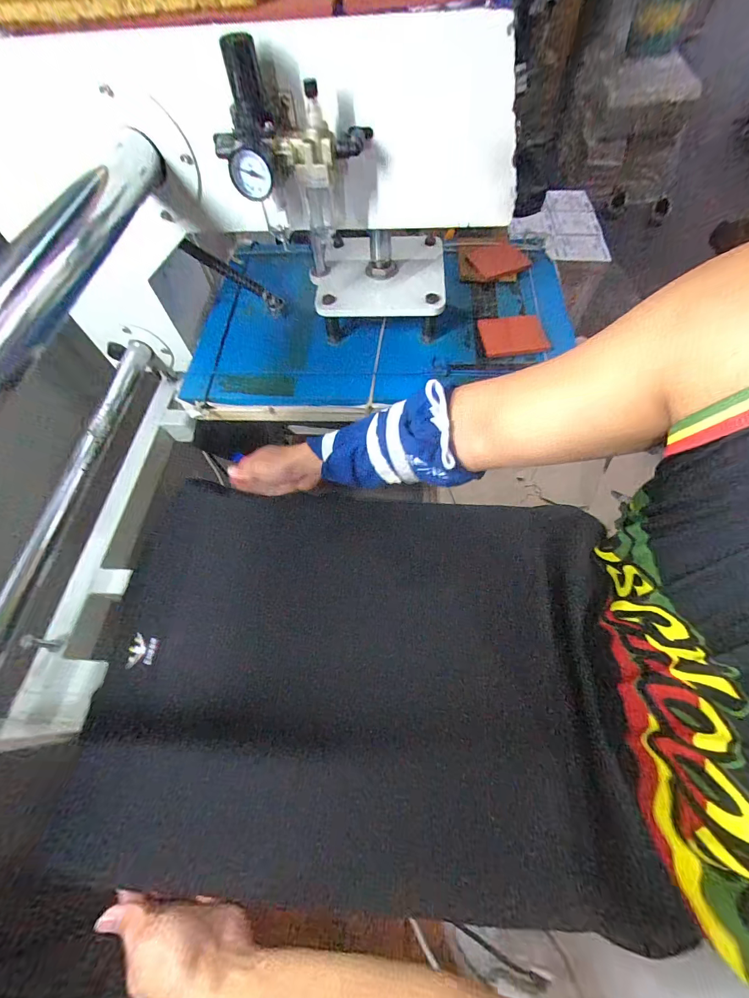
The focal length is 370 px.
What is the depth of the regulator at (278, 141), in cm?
36.9
